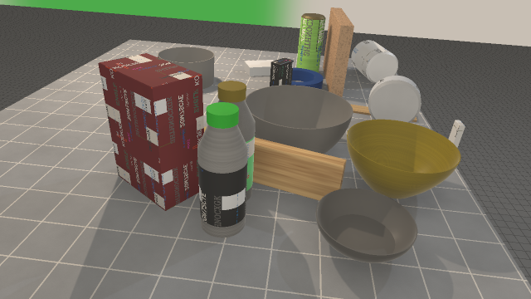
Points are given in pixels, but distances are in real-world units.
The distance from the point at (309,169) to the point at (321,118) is 17.8 cm.
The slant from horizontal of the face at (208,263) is 0 deg.
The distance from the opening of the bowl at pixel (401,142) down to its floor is 5.8 cm.
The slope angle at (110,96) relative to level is 90 deg.
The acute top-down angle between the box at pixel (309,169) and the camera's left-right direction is 22 deg.
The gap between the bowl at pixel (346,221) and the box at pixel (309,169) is 0.8 cm.
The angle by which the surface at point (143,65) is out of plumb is 90 deg.
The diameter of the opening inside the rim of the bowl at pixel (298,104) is 15.3 cm.
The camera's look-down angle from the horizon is 30 deg.
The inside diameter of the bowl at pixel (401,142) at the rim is 13.3 cm.
